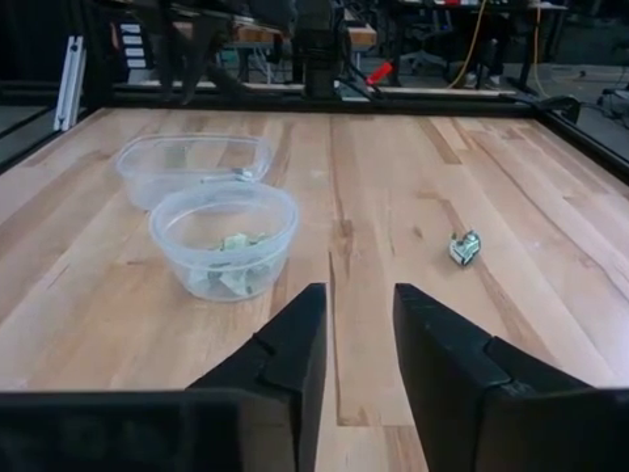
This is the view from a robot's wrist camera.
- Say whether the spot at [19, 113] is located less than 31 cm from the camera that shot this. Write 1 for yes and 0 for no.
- 0
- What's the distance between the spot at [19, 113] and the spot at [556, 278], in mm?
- Just about 762 mm.
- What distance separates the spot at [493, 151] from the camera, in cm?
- Maybe 56.9 cm.
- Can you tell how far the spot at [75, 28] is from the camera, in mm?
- It's roughly 625 mm from the lens.
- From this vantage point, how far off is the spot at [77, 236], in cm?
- 37.5 cm, roughly.
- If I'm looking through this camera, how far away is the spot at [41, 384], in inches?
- Approximately 9.7 in.
